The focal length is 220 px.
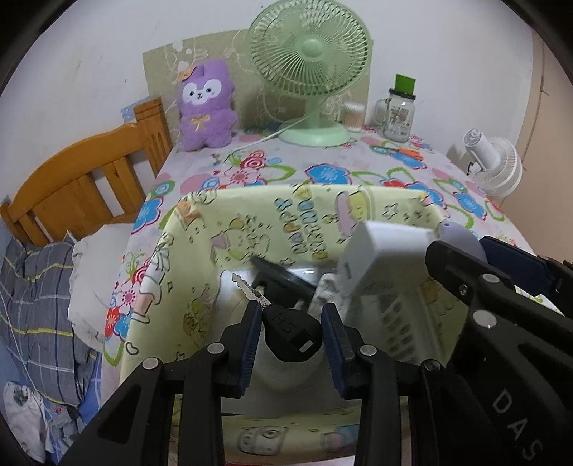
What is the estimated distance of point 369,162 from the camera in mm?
380

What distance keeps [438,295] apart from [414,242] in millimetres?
54

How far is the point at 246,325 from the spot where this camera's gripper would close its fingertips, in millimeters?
42

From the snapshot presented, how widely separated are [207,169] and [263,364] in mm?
345

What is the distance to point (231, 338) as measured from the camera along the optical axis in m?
0.084

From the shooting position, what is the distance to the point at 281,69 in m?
0.278

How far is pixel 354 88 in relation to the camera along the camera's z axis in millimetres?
474

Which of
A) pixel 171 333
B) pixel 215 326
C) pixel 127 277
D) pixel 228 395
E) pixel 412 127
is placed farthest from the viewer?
pixel 412 127

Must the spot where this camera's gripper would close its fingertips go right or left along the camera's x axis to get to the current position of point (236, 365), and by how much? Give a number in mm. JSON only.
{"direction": "left", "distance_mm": 18}

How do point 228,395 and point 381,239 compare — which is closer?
point 228,395

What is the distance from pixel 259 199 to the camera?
150 mm

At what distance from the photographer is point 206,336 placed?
0.152 metres

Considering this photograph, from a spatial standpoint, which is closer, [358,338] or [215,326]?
[358,338]

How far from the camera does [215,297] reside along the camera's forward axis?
0.602 ft

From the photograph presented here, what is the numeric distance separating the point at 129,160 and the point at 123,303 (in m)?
0.489

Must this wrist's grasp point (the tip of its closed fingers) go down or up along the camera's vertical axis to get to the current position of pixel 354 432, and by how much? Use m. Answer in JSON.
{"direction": "down", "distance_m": 0.030}

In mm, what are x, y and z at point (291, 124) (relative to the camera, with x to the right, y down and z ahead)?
(6, -296, 457)

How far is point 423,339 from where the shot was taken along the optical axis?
0.121 metres

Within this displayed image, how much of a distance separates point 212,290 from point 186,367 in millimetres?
113

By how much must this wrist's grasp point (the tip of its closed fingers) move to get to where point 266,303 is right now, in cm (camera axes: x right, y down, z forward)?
(-1.3, -0.3, 0.0)

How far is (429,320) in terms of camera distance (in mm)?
129

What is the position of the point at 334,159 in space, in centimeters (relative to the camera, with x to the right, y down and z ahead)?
(8.6, -17.1, 38.2)

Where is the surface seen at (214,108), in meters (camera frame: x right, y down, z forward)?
(-0.158, -0.302, 0.376)

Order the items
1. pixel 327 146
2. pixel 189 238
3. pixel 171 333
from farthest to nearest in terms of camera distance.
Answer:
pixel 327 146 → pixel 189 238 → pixel 171 333

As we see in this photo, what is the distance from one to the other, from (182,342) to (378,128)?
632mm

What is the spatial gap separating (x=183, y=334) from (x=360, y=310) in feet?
0.466

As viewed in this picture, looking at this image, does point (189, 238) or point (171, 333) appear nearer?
point (171, 333)
